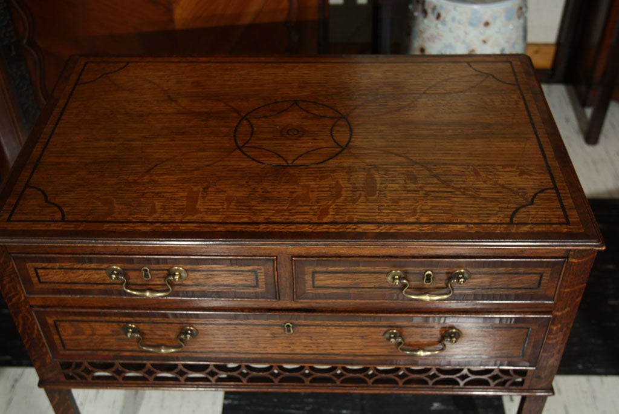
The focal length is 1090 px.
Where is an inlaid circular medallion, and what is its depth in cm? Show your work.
Position in the image: (292, 133)
Endpoints: (234, 135), (352, 132)
Apparent span = √((352 − 234)² + (135 − 132)²) = 118 px
Real span ≈ 16.1 cm
Depth = focal length × real span ÷ apparent span = 1090 × 16.1 ÷ 118 = 148.7 cm
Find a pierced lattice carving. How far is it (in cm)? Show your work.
Position in the image: (291, 373)
Endpoints: (64, 373), (525, 377)
Apparent span = √((525 − 64)² + (377 − 373)²) = 461 px
Real span ≈ 64.7 cm
Depth = focal length × real span ÷ apparent span = 1090 × 64.7 ÷ 461 = 153.0 cm
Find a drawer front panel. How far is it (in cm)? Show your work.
Position in the image: (297, 336)
Endpoints: (44, 333), (538, 340)
Apparent span = √((538 − 44)² + (340 − 333)²) = 494 px
Real span ≈ 66.5 cm
Depth = focal length × real span ÷ apparent span = 1090 × 66.5 ÷ 494 = 146.7 cm
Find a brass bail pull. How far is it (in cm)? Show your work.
Position in the image: (428, 296)
Endpoints: (387, 281), (466, 282)
Apparent span = √((466 − 387)² + (282 − 281)²) = 79 px
Real span ≈ 10.0 cm
Depth = focal length × real span ÷ apparent span = 1090 × 10.0 ÷ 79 = 138.0 cm
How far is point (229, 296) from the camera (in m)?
1.413
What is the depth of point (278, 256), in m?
1.363
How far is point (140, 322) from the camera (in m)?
1.455
